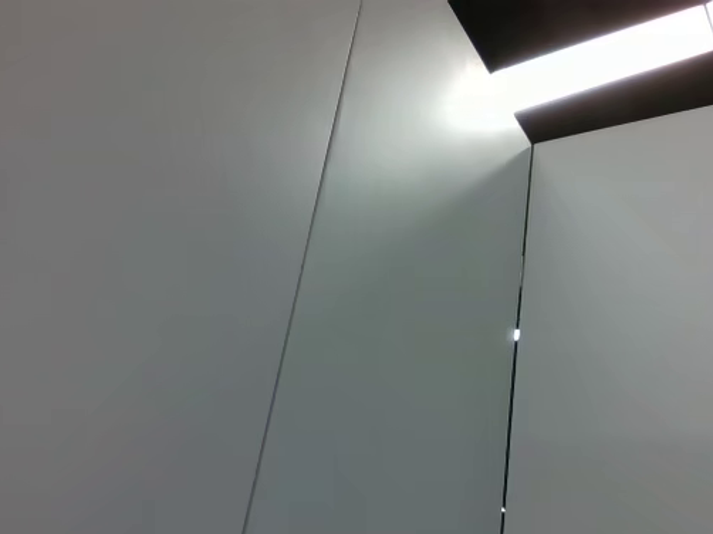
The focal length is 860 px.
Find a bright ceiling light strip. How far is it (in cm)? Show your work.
Location: (679, 36)
Opposite edges: (597, 39), (610, 81)
Span in pixels = √((610 − 597)² + (81 − 39)²) = 44 px
True span ≈ 14.8 cm
Distance = focal length × true span / span in pixels = 860 × 14.8 / 44 = 289.3 cm
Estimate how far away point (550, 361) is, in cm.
103.1
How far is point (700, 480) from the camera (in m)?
0.87
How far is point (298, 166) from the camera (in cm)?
70.4
